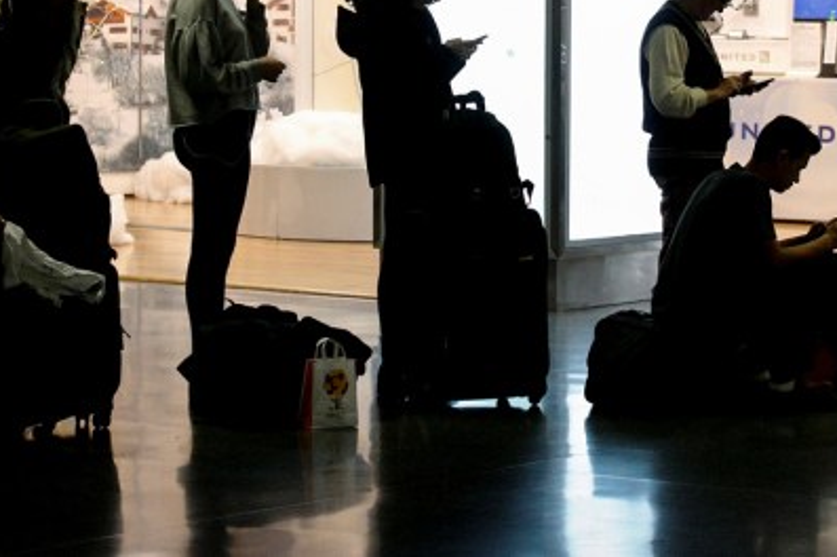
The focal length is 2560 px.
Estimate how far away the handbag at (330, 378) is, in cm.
769.5
